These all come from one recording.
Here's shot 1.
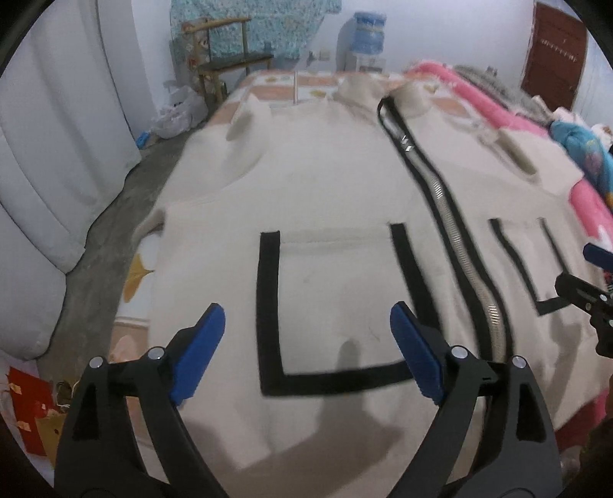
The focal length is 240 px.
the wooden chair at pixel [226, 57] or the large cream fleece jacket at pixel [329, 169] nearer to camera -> The large cream fleece jacket.
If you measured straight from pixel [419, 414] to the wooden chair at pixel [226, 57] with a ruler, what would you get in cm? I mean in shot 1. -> 176.9 cm.
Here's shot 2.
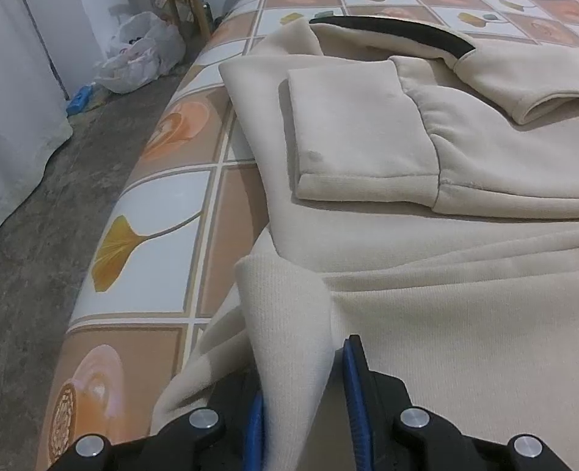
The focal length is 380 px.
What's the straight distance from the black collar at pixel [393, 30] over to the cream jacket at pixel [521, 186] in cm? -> 14.5 cm.
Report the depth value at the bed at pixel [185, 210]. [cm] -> 18.9 cm.
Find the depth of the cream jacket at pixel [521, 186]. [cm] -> 14.7 cm.
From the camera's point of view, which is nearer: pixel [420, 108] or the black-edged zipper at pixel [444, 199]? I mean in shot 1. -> The black-edged zipper at pixel [444, 199].
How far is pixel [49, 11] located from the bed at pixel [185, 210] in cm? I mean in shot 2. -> 168.7 cm.
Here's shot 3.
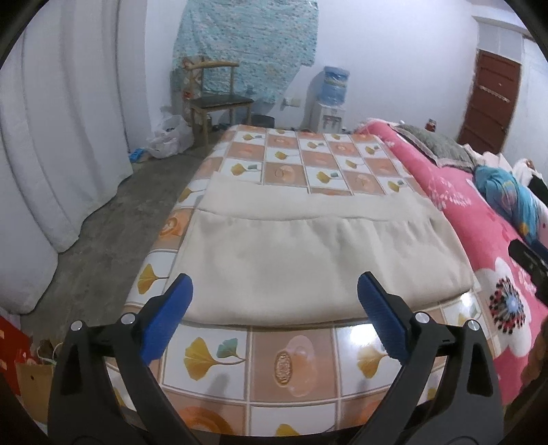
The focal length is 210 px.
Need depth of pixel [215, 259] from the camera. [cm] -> 26.1 cm.
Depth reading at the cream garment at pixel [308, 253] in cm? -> 26.8 cm.
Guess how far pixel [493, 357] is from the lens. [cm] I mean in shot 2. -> 11.2 cm.
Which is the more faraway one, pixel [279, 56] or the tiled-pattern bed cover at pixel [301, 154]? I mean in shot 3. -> Pixel [279, 56].
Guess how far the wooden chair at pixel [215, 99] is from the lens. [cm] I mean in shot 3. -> 136.5 cm.
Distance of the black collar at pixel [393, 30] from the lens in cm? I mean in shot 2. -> 22.3 cm.
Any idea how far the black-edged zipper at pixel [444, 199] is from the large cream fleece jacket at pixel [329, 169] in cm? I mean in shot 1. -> 12.2 cm.
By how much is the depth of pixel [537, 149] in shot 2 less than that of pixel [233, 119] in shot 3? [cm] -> 153.7 cm.
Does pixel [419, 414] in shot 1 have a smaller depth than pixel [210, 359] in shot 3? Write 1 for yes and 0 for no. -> 1
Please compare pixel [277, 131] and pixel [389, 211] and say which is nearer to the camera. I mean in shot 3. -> Pixel [389, 211].
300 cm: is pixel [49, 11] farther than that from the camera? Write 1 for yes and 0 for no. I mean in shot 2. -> 0
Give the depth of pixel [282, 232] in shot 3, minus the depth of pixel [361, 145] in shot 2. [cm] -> 12.2 cm.
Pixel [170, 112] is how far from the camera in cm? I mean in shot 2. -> 26.6 cm.
